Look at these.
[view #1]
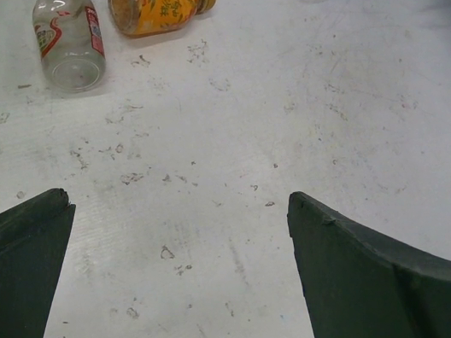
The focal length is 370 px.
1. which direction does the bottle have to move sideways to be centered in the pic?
right
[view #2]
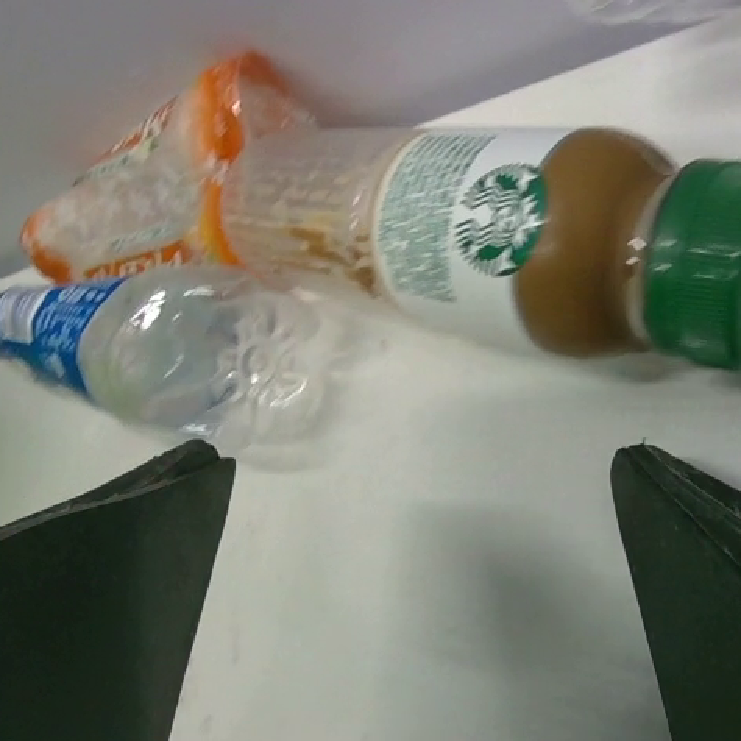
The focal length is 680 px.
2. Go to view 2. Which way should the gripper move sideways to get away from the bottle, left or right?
left
